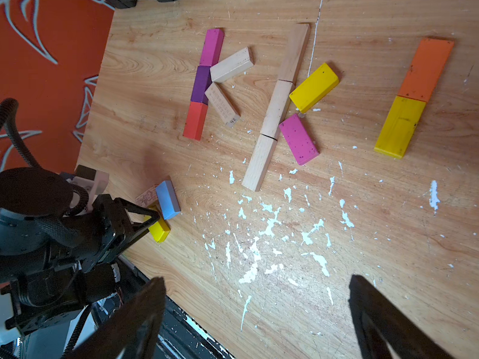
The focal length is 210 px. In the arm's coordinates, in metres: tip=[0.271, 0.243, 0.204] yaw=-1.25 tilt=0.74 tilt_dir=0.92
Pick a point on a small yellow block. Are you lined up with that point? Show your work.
Small yellow block: pixel (322, 80)
Where the gripper would land if lowered straight down: (326, 231)
Gap right in the image ≈ 0.003 m
Gap up in the image ≈ 0.180 m
Image right, in the arm's axes = (cos(yaw), sin(yaw)) = (cos(-1.25), sin(-1.25)) = (0.315, -0.949)
Image up, in the arm's axes = (-sin(yaw), cos(yaw)) = (0.949, 0.315)
Move = gap right × image right + gap up × image up = 0.003 × (0.315, -0.949) + 0.180 × (0.949, 0.315) = (0.172, 0.054) m
Target = tip + move = (0.271, 0.243) + (0.172, 0.054) = (0.443, 0.297) m
Length of the move = √(0.172² + 0.054²) = 0.180 m
Lined up (within 0.02 m)? 0.180 ≥ 0.02, so no
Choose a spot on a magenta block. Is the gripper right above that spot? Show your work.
Magenta block: pixel (304, 149)
Where the gripper would land if lowered straight down: (326, 231)
Gap right in the image ≈ -0.022 m
Gap up in the image ≈ 0.098 m
Image right, in the arm's axes = (cos(yaw), sin(yaw)) = (cos(-1.25), sin(-1.25)) = (0.315, -0.949)
Image up, in the arm's axes = (-sin(yaw), cos(yaw)) = (0.949, 0.315)
Move = gap right × image right + gap up × image up = -0.022 × (0.315, -0.949) + 0.098 × (0.949, 0.315) = (0.086, 0.052) m
Target = tip + move = (0.271, 0.243) + (0.086, 0.052) = (0.357, 0.295) m
Length of the move = √(0.086² + 0.052²) = 0.100 m
Lined up (within 0.02 m)? 0.100 ≥ 0.02, so no
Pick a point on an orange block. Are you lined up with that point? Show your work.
Orange block: pixel (433, 52)
Where the gripper would land if lowered straight down: (326, 231)
Gap right in the image ≈ 0.117 m
Gap up in the image ≈ 0.183 m
Image right, in the arm's axes = (cos(yaw), sin(yaw)) = (cos(-1.25), sin(-1.25)) = (0.315, -0.949)
Image up, in the arm's axes = (-sin(yaw), cos(yaw)) = (0.949, 0.315)
Move = gap right × image right + gap up × image up = 0.117 × (0.315, -0.949) + 0.183 × (0.949, 0.315) = (0.211, -0.053) m
Target = tip + move = (0.271, 0.243) + (0.211, -0.053) = (0.482, 0.190) m
Length of the move = √(0.211² + (-0.053)²) = 0.218 m
Lined up (within 0.02 m)? 0.218 ≥ 0.02, so no
